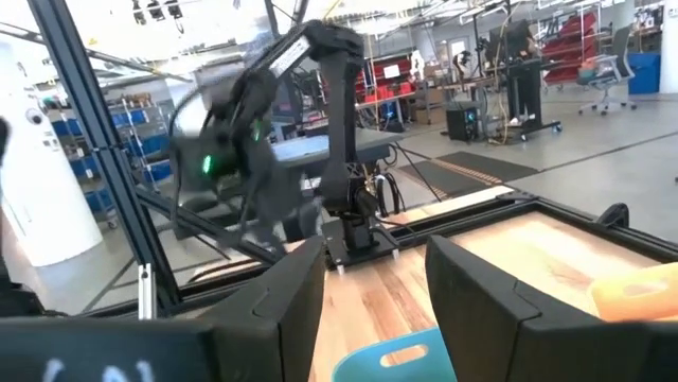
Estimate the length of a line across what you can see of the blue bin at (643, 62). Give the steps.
Physical span ≈ 53.2 cm
Edge pixels: (644, 53), (644, 93)
Span in the image = 93 − 53 = 40 px
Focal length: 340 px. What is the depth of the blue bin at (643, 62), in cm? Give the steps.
Distance from the camera = focal length × physical span ÷ span in the image = 340 × 53.2 ÷ 40 = 452.2 cm
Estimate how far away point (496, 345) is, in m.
0.067
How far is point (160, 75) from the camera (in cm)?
447.9
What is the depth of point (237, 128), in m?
0.438
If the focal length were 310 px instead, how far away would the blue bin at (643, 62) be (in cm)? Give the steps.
Distance from the camera = focal length × physical span ÷ span in the image = 310 × 53.2 ÷ 40 = 412.3 cm
